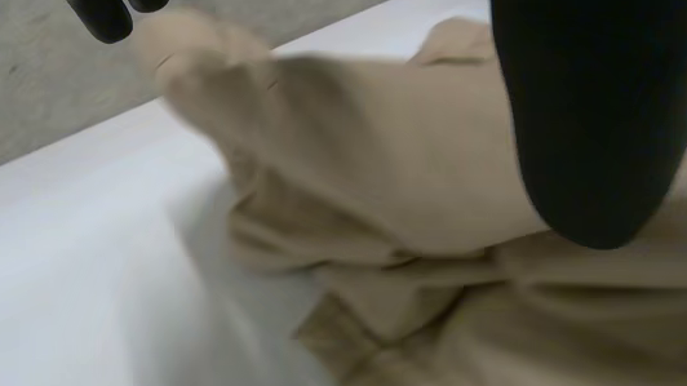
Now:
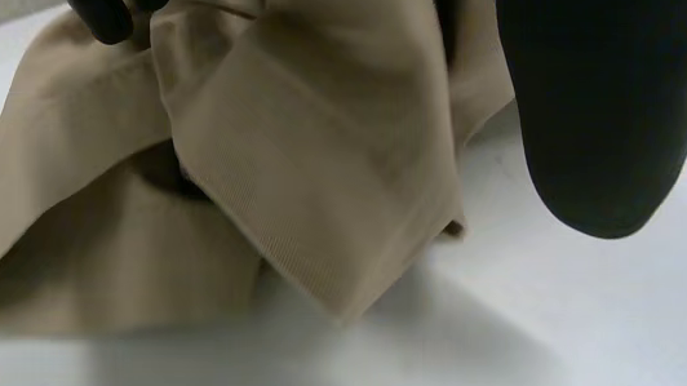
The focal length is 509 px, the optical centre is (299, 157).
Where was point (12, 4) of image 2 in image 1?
[129, 96]
